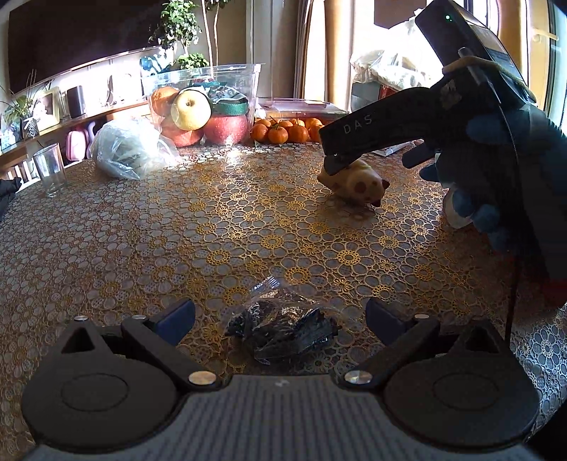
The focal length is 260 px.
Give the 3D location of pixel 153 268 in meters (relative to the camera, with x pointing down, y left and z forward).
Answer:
(0.027, 0.107, 0.204)

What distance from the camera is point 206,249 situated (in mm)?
225

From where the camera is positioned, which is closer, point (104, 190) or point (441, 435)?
point (441, 435)

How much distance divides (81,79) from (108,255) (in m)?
1.806

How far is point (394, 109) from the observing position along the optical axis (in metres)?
0.137

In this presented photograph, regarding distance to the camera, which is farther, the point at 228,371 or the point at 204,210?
the point at 204,210

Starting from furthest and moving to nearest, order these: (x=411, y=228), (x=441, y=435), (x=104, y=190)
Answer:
1. (x=104, y=190)
2. (x=411, y=228)
3. (x=441, y=435)

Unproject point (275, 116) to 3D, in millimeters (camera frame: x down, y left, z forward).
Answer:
(-241, 10, 499)

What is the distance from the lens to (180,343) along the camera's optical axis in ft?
0.492

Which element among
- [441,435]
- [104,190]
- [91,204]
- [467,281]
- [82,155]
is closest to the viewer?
[441,435]

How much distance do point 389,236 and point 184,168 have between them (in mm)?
297

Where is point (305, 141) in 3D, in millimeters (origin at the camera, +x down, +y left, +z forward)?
(-175, -46, 469)

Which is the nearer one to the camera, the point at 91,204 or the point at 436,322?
the point at 436,322

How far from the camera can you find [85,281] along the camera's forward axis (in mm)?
185

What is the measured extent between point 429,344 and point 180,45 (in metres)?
1.852

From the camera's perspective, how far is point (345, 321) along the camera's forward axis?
0.167 m

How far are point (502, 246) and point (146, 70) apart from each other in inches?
76.89

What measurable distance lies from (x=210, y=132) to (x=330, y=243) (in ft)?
1.018

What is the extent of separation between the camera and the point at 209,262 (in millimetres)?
212

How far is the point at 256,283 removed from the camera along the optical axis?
195mm

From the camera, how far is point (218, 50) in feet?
4.432

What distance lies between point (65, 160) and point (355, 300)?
5.933 ft

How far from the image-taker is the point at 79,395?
41 mm
